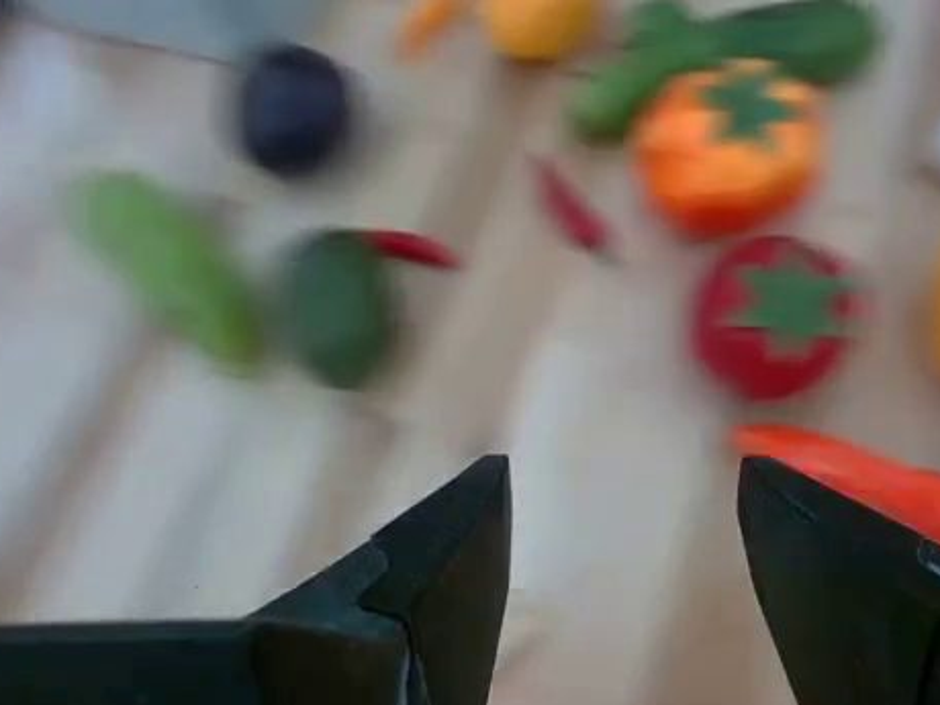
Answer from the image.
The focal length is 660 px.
Seen from the camera, is the motion left or right when the hand shifts sideways from where the red chili pepper at (583,225) is to where the orange tomato at (728,129) is? Answer in JSON. -> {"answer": "right"}
If the picture stays fixed, which way must the frame move to put the orange tomato at (728,129) in the centre, left or right? Answer in JSON. -> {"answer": "right"}
From the camera's angle, does the red tomato at (777,305) head right if it's pushed at the red chili pepper at (583,225)? Answer in JSON. -> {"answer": "no"}
After a quarter turn clockwise of the image, which of the orange tomato at (728,129) or the red tomato at (777,305) lies closer to the right edge? Answer in JSON. -> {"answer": "the orange tomato"}
